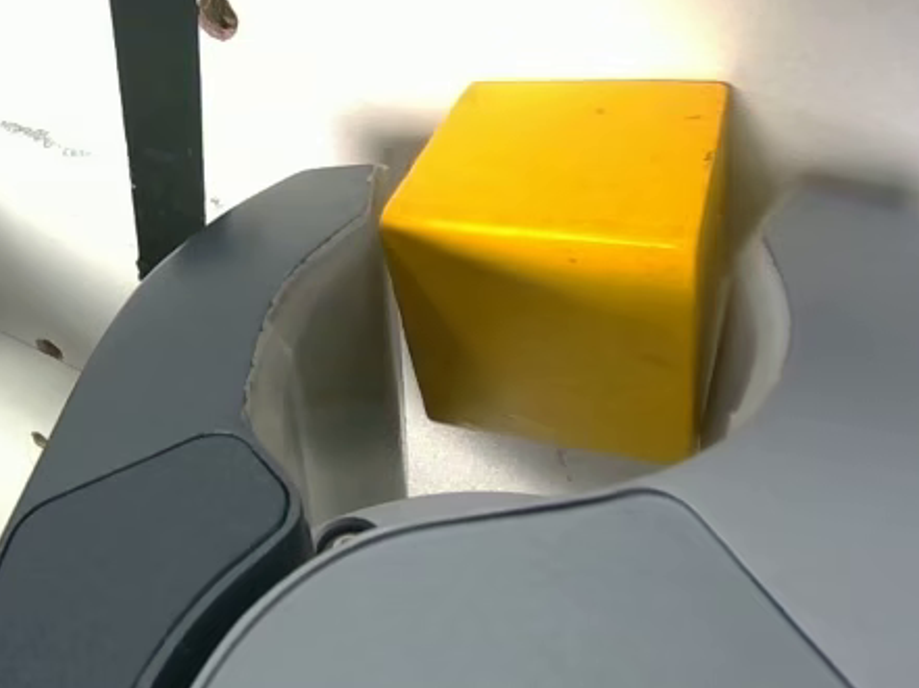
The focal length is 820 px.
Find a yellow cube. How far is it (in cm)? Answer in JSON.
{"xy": [553, 226], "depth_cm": 10.0}
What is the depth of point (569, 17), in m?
0.122
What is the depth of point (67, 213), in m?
0.205
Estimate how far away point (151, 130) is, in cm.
17.4
